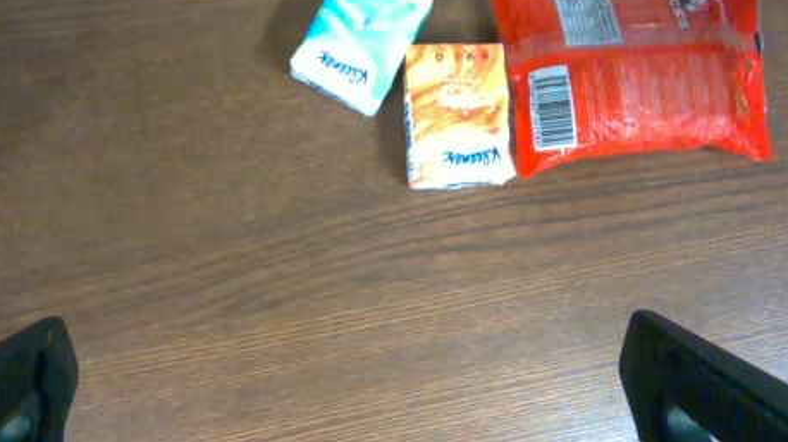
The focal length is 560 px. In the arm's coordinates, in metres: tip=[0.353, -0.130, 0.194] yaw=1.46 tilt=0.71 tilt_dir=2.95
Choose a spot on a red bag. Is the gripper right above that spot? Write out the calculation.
Red bag: pixel (635, 69)
Going straight down, the gripper lands at: (323, 308)
Gap right in the picture ≈ 0.162 m
Gap up in the picture ≈ 0.124 m
Picture right, in the arm's axes = (cos(yaw), sin(yaw)) = (cos(1.46), sin(1.46)) = (0.111, 0.994)
Picture up, in the arm's axes = (-sin(yaw), cos(yaw)) = (-0.994, 0.111)
Move = gap right × picture right + gap up × picture up = 0.162 × (0.111, 0.994) + 0.124 × (-0.994, 0.111) = (-0.105, 0.175) m
Target = tip + move = (0.353, -0.130) + (-0.105, 0.175) = (0.248, 0.045) m
Distance to move = √((-0.105)² + 0.175²) = 0.204 m
Lined up (within 0.02 m)? 0.204 ≥ 0.02, so no
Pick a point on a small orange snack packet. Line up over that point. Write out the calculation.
Small orange snack packet: pixel (456, 78)
Going straight down, the gripper lands at: (323, 308)
Gap right in the picture ≈ 0.066 m
Gap up in the picture ≈ 0.118 m
Picture right, in the arm's axes = (cos(yaw), sin(yaw)) = (cos(1.46), sin(1.46)) = (0.111, 0.994)
Picture up, in the arm's axes = (-sin(yaw), cos(yaw)) = (-0.994, 0.111)
Move = gap right × picture right + gap up × picture up = 0.066 × (0.111, 0.994) + 0.118 × (-0.994, 0.111) = (-0.110, 0.079) m
Target = tip + move = (0.353, -0.130) + (-0.110, 0.079) = (0.243, -0.051) m
Distance to move = √((-0.110)² + 0.079²) = 0.135 m
Lined up to begin with (within 0.02 m)? 0.135 ≥ 0.02, so no
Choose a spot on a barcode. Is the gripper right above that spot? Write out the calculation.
Barcode: pixel (551, 88)
Going straight down, the gripper lands at: (323, 308)
Gap right in the picture ≈ 0.116 m
Gap up in the picture ≈ 0.113 m
Picture right, in the arm's axes = (cos(yaw), sin(yaw)) = (cos(1.46), sin(1.46)) = (0.111, 0.994)
Picture up, in the arm's axes = (-sin(yaw), cos(yaw)) = (-0.994, 0.111)
Move = gap right × picture right + gap up × picture up = 0.116 × (0.111, 0.994) + 0.113 × (-0.994, 0.111) = (-0.099, 0.128) m
Target = tip + move = (0.353, -0.130) + (-0.099, 0.128) = (0.254, -0.002) m
Distance to move = √((-0.099)² + 0.128²) = 0.162 m
Lined up (within 0.02 m)? 0.162 ≥ 0.02, so no
